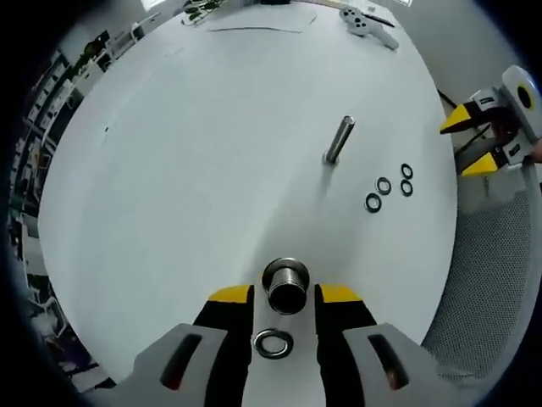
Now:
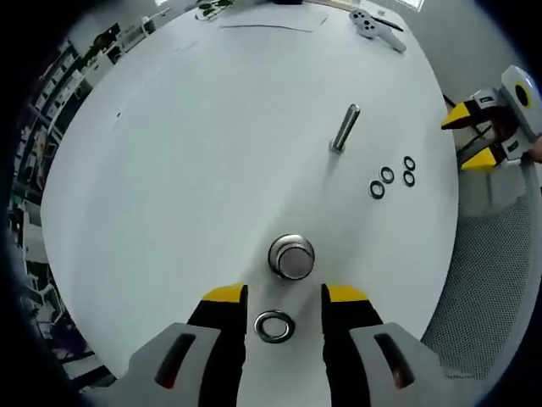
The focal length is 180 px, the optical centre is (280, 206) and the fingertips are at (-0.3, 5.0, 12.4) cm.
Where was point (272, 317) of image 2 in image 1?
[271, 335]
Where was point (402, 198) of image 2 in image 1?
[400, 209]
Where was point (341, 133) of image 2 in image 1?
[335, 146]
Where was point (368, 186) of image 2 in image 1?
[364, 200]
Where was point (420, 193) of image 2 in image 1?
[418, 202]
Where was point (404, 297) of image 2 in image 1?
[402, 303]
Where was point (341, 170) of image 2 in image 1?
[336, 185]
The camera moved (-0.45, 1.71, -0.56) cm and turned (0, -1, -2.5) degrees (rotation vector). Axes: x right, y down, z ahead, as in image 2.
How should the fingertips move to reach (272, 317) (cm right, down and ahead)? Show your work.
Match in image 1: (271, 335)
Lens distortion: too large to triangulate
Estimated depth ≈ 13.9 cm
Right of the camera ≈ -0.7 cm
Down from the camera ≈ 10.0 cm
Offset = (right, down, depth) - fingertips = (-0.7, 10.0, 13.9) - (-0.3, 5.0, 12.4) = (-0.4, 5.0, 1.5) cm
Would closing now pinch that exact spot? no
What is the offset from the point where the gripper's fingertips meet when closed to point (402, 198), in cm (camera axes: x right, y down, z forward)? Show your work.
Match in image 1: (400, 209)
Lens distortion: too large to triangulate
Estimated depth ≈ 16.2 cm
Right of the camera ≈ 13.2 cm
Down from the camera ≈ -0.8 cm
Offset = (right, down, depth) - fingertips = (13.2, -0.8, 16.2) - (-0.3, 5.0, 12.4) = (13.5, -5.8, 3.8) cm
Would closing now pinch that exact spot? no
